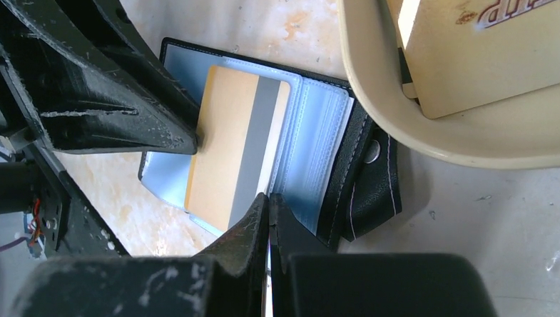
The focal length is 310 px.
* **camera-to-spot at pixel x=484, y=227 distance (centimetres):** 10.4
* **the spot at pixel x=282, y=218 to the orange card at x=230, y=155 dist (centimetres):** 6.4
